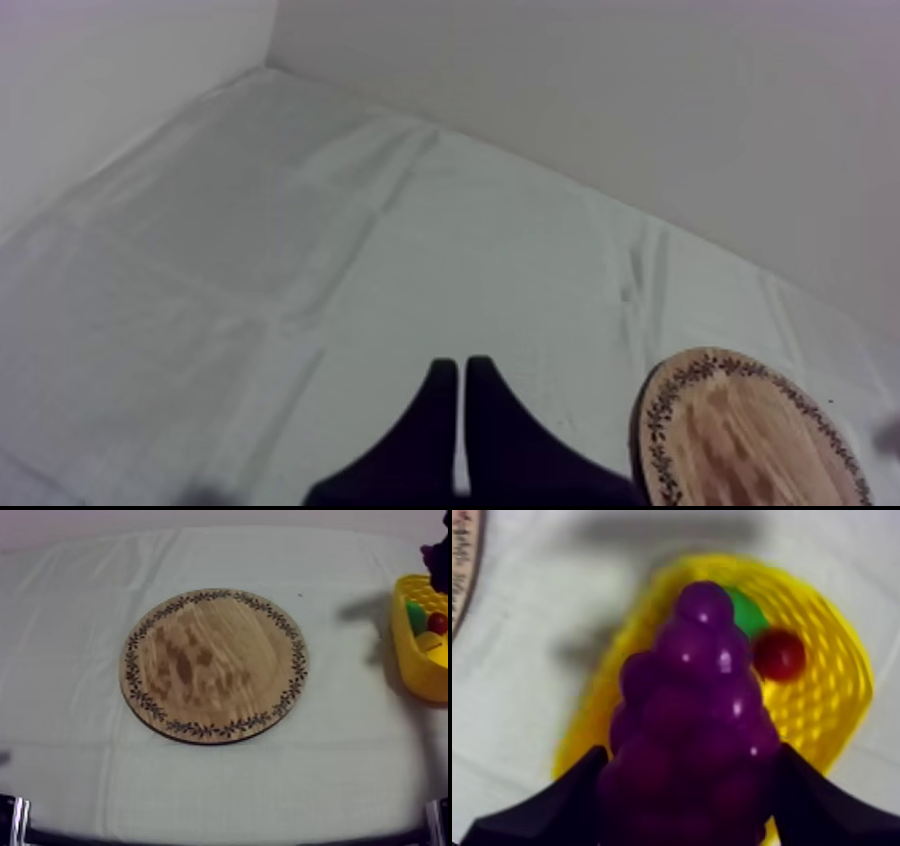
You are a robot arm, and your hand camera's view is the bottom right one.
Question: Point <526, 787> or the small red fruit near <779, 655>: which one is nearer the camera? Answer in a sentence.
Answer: Point <526, 787> and the small red fruit near <779, 655> differ in depth, and the closer of them is the small red fruit near <779, 655>.

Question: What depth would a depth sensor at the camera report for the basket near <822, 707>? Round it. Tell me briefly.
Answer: The basket near <822, 707> is at a depth of 27 cm.

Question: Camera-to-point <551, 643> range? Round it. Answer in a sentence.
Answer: From the viewpoint of this photo, point <551, 643> is 29 cm away.

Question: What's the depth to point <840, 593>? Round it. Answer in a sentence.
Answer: Seen from the camera, point <840, 593> lies at a depth of 31 cm.

